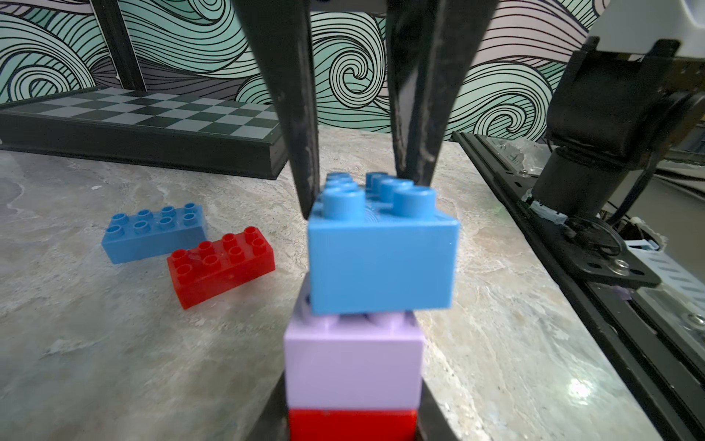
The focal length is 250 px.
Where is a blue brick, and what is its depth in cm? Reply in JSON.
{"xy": [145, 235], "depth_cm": 18.3}
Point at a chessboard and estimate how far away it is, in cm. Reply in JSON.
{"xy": [192, 132], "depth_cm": 29.2}
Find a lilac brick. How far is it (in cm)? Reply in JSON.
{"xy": [353, 359], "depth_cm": 6.4}
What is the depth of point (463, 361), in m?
0.149
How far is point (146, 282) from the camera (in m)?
0.173
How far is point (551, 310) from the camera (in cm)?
18.5
